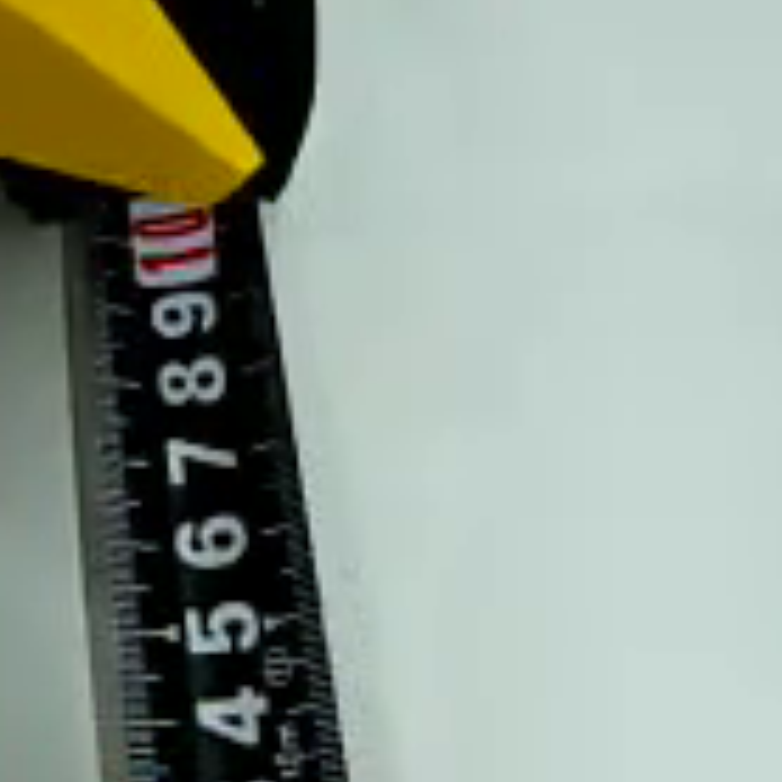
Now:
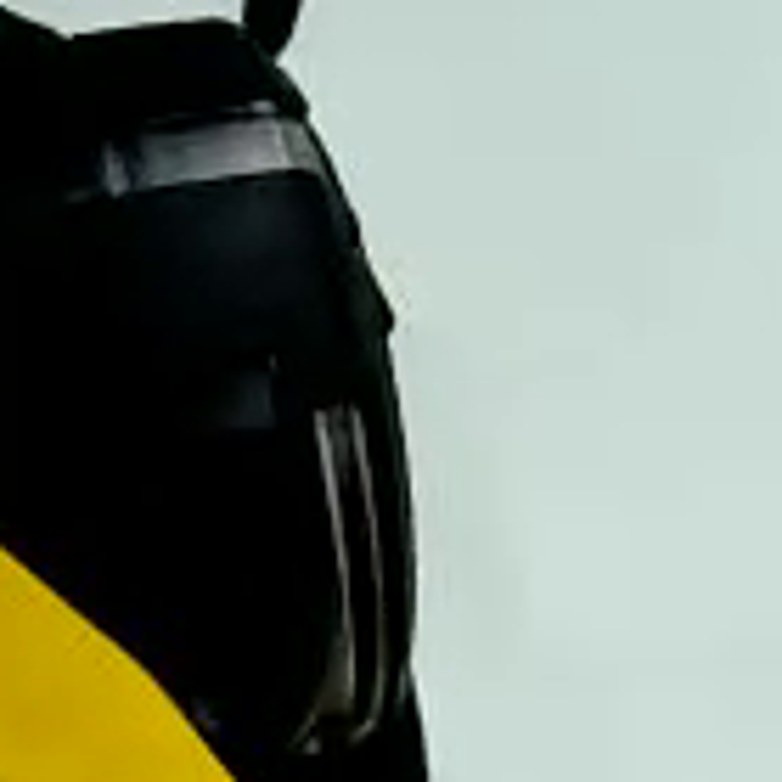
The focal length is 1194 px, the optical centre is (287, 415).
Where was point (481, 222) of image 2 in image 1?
out of view
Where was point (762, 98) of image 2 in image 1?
out of view
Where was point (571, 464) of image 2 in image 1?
out of view
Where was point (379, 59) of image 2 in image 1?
out of view
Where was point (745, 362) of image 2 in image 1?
out of view
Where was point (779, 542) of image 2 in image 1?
out of view
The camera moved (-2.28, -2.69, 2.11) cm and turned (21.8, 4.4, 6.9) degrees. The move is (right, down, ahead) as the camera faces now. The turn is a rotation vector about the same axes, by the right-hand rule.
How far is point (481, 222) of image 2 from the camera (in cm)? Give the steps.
Same point in image 1: out of view, so can't triangulate
Depth ≈ 22.7 cm
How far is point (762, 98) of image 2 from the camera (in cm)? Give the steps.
Same point in image 1: out of view, so can't triangulate
Depth ≈ 26.4 cm
